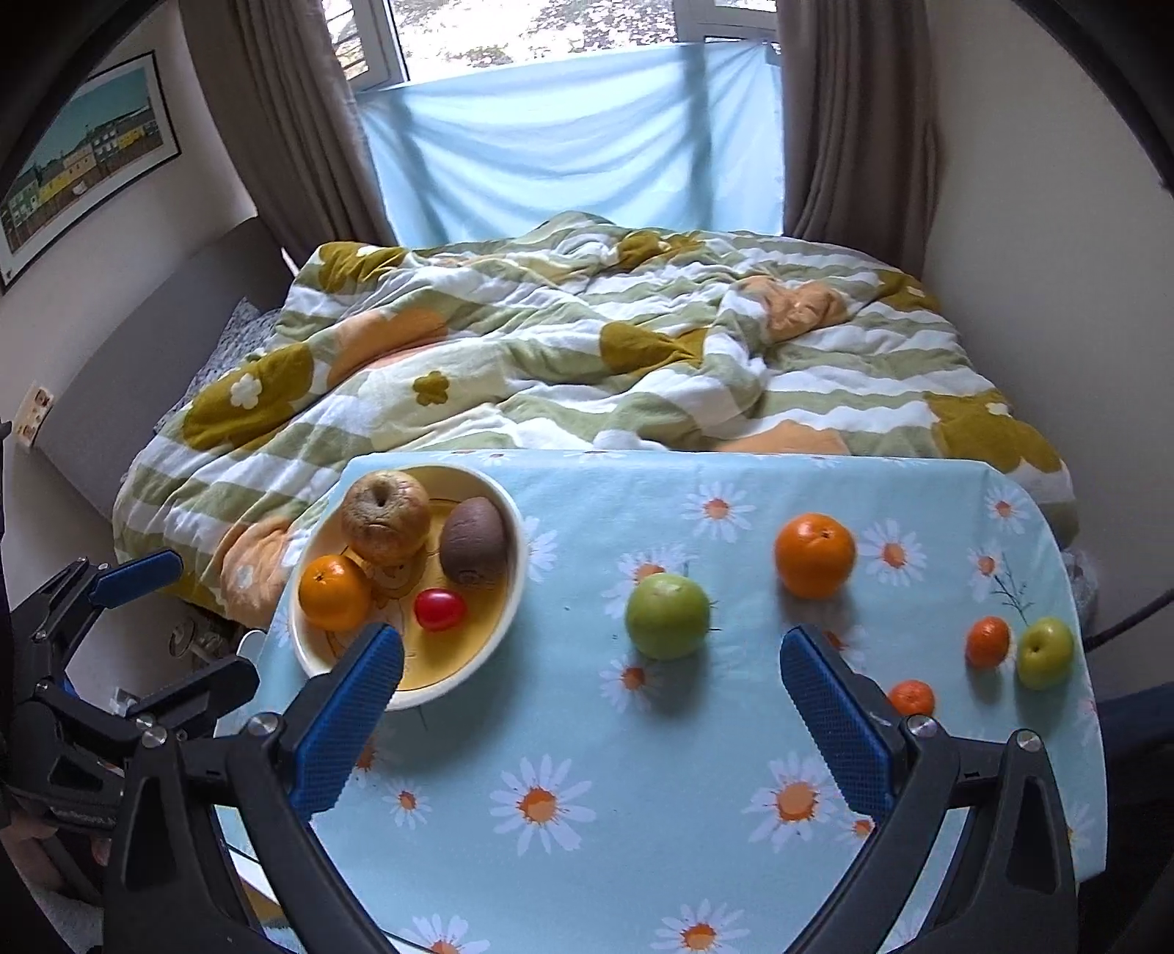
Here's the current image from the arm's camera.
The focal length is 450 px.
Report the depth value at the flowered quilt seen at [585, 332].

about 72.1 cm

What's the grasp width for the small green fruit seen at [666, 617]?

about 4.9 cm

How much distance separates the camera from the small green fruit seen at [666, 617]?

about 24.5 cm

